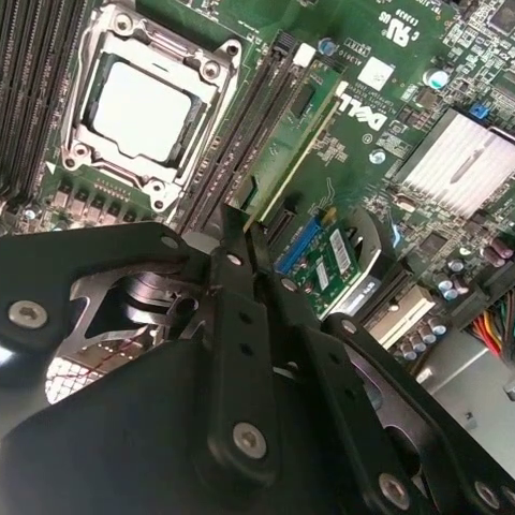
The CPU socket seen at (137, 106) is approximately 3.0in in width.
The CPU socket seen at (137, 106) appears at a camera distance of 8.5in.
